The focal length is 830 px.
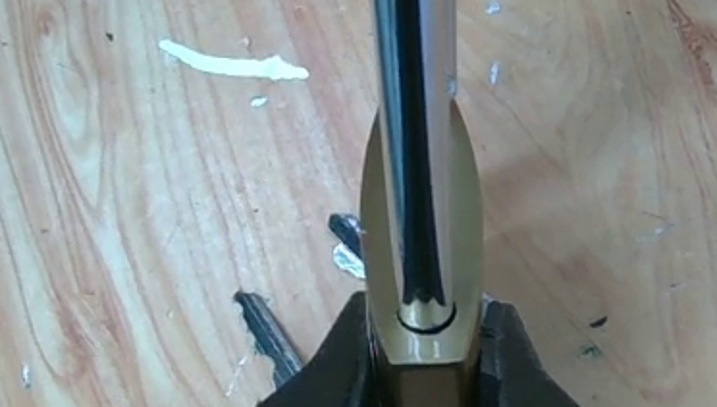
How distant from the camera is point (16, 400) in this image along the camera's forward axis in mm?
181

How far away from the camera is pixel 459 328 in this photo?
95 mm

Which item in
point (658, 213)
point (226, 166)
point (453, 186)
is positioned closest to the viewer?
point (453, 186)

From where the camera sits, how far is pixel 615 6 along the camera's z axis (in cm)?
16.5

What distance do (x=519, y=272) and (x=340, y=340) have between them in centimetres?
5.4

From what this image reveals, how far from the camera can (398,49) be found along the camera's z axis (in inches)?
2.98

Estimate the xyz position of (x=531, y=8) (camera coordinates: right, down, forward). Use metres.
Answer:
(0.036, -0.040, 0.170)

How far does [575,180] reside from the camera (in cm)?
16.2

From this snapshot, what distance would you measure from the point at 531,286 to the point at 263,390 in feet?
0.19

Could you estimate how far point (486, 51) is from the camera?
17.0 cm

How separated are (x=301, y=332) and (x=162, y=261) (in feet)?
0.11

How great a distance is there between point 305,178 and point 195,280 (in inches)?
1.21

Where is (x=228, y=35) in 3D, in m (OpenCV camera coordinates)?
(-0.027, -0.036, 0.184)

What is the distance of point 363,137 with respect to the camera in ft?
0.57

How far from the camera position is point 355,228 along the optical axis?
0.558 feet

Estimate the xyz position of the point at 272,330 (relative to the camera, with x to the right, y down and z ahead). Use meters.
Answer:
(-0.016, 0.026, 0.170)

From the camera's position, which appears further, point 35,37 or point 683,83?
point 35,37

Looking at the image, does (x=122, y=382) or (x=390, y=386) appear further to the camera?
(x=122, y=382)

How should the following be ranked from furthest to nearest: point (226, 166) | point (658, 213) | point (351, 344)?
point (226, 166) > point (658, 213) > point (351, 344)

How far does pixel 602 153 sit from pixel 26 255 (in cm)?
12.3

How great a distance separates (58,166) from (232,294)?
48 millimetres

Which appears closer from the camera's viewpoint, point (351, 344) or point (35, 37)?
point (351, 344)

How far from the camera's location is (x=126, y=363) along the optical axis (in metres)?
0.18
